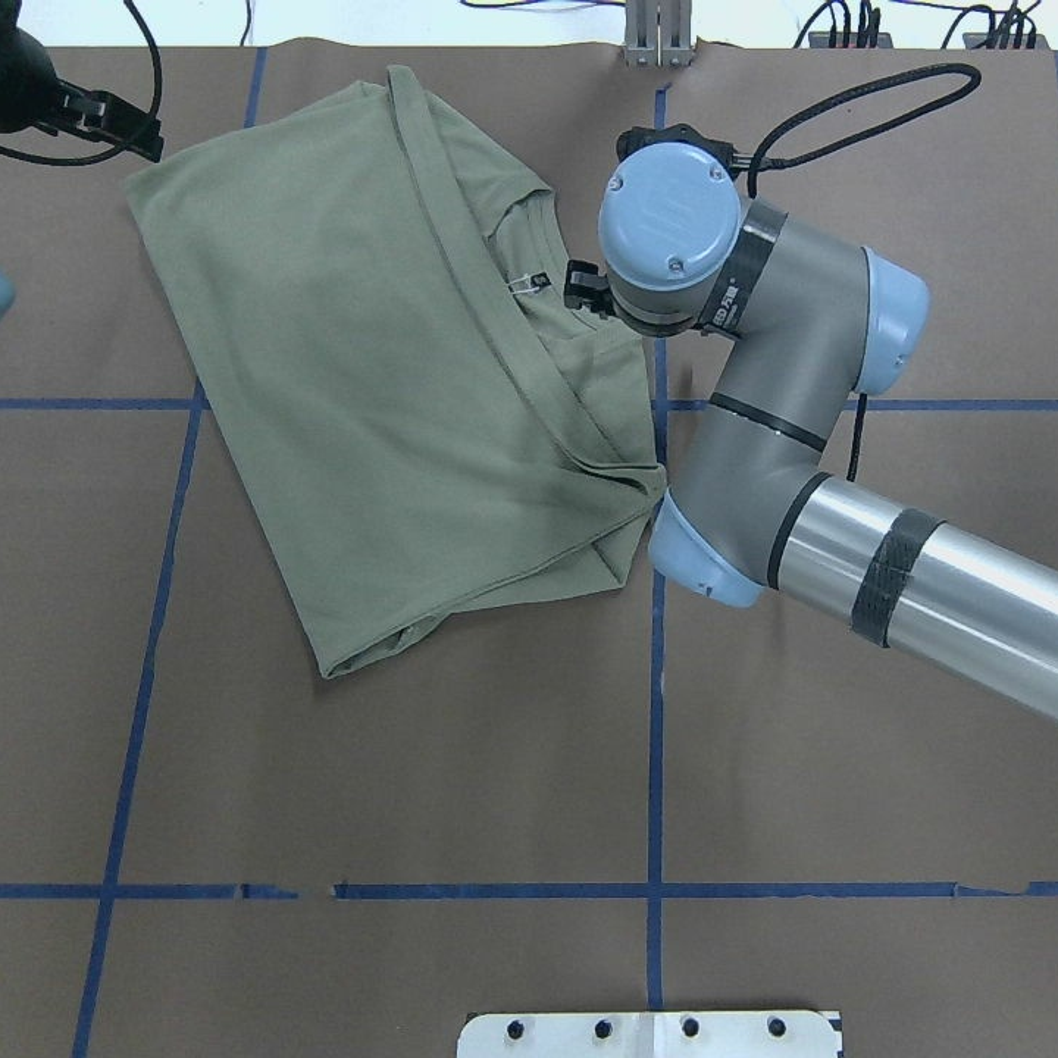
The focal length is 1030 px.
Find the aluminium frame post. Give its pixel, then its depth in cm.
(657, 33), 99.1 cm
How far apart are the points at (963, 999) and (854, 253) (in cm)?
52.5
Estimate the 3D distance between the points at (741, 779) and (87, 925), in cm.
48.5
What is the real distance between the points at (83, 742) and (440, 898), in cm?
30.4
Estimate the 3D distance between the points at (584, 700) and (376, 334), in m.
0.375
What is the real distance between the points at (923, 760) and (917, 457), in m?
0.259
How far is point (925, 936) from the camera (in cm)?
75.0
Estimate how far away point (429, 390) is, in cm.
89.3
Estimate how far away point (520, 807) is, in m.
0.781
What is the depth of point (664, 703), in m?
0.803
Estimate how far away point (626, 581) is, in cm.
83.6
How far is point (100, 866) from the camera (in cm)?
76.1
